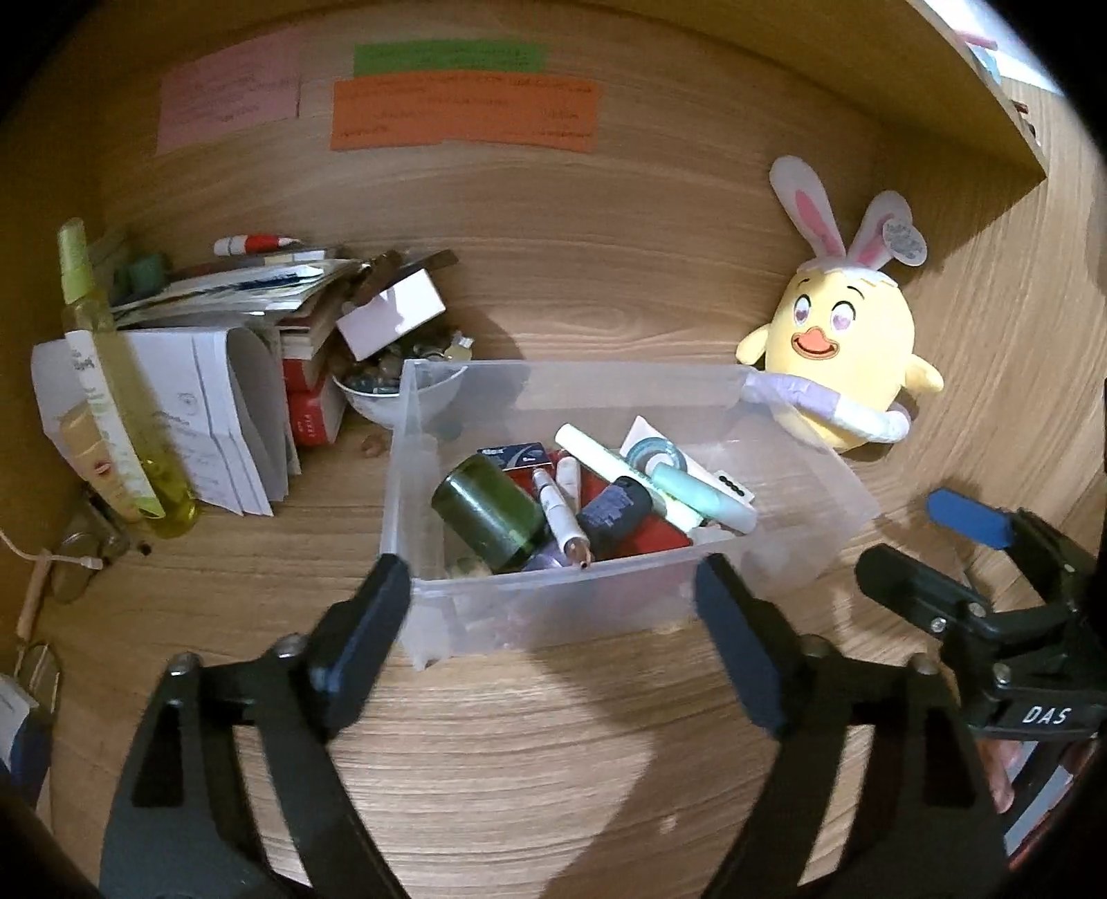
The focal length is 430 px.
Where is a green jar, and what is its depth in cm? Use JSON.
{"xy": [488, 512], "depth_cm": 20.5}
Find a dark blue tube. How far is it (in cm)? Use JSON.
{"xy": [613, 516], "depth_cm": 19.8}
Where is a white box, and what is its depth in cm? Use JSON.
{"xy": [391, 312], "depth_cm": 26.4}
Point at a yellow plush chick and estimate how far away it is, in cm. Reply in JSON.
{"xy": [841, 339], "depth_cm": 28.6}
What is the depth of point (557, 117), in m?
0.257
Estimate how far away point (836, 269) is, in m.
0.288
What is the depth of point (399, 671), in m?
0.178
